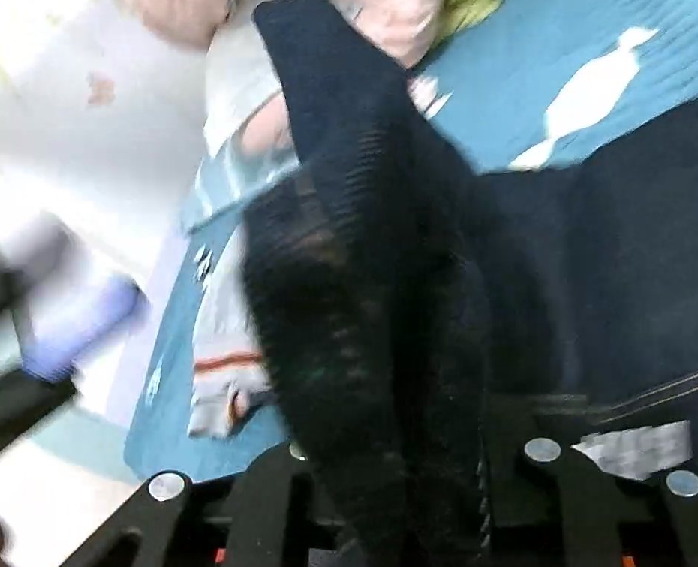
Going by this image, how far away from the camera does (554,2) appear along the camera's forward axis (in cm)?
42.2

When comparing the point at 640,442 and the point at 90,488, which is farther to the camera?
the point at 90,488

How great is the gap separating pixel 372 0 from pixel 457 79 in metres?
0.143

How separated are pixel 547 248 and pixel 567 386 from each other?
3.00 inches

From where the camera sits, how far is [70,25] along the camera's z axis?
862 mm

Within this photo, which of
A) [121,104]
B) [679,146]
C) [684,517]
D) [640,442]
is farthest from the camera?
[121,104]

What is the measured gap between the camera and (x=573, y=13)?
15.30 inches

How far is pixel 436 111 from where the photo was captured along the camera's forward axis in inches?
19.96

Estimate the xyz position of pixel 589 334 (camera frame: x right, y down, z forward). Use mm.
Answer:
(110, 25, 193)

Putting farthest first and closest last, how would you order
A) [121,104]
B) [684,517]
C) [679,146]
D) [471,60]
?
[121,104], [471,60], [679,146], [684,517]

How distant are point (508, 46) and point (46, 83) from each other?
96.7cm

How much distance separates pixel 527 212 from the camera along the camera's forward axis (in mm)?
254

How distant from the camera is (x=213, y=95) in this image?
71.9cm

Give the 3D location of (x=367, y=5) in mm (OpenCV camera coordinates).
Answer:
(13, -336, 493)

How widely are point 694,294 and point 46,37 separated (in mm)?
1249

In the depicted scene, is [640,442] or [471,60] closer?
[640,442]

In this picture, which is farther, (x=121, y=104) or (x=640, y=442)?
(x=121, y=104)

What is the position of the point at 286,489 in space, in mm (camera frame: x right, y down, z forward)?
(-10, 31, 66)

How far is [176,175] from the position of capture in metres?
1.013

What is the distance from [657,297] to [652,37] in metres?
0.275

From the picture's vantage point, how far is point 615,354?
0.589 ft

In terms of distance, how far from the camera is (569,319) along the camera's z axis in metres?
0.204

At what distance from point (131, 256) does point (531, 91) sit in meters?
0.828
